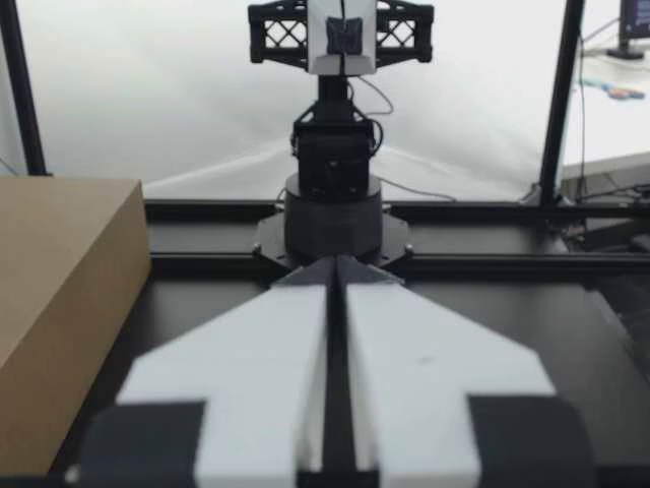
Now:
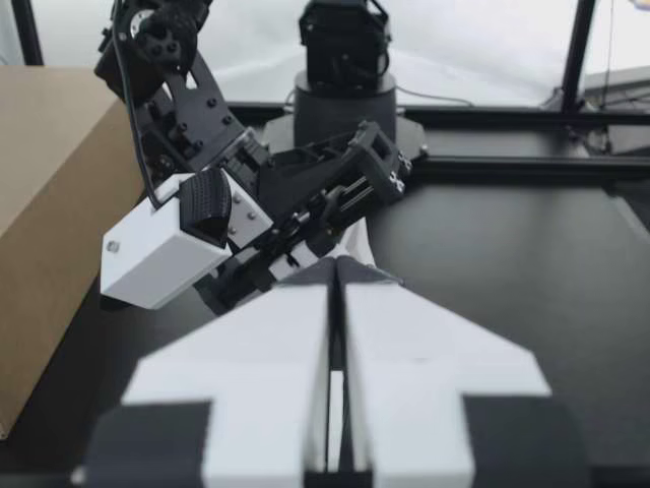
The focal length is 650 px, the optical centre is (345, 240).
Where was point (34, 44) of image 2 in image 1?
[37, 149]
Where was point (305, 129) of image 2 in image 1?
[295, 233]
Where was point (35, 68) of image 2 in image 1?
[42, 177]
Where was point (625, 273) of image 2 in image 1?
[604, 372]
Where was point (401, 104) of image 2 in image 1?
[388, 200]
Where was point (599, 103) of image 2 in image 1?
[576, 197]
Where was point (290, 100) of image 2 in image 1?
[282, 198]
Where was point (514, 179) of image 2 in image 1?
[496, 275]
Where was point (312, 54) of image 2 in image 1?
[303, 162]
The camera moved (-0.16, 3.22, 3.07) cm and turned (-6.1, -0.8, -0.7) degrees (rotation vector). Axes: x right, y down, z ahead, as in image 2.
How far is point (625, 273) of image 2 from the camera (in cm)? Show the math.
Same point in image 1: (604, 372)
Lens distortion: small
Corrected for the turn = (604, 372) rotated by (6.1, 0.8, 0.7) degrees = (609, 305)
Disparity in y = 305 - 273 = 32 px
Pixels from centre = 305 - 240 = 65 px
Depth = (focal length · move down - pixels from centre · move ahead) / disparity = (650 · 3.22 - 65 · 3.07) / 32 = (2093 - 199.55) / 32 = 1893.45 / 32 = 59.2 cm
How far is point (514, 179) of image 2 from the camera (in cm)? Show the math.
Same point in image 1: (496, 275)
Lens distortion: small
Corrected for the turn = (496, 275) rotated by (6.1, 0.8, 0.7) degrees = (506, 208)
Disparity in y = 208 - 179 = 29 px
Pixels from centre = 208 - 240 = -32 px
Depth = (focal length · move down - pixels from centre · move ahead) / disparity = (650 · 3.22 - (-32) · 3.07) / 29 = (2093 - (-98.24)) / 29 = 2191.24 / 29 = 75.6 cm
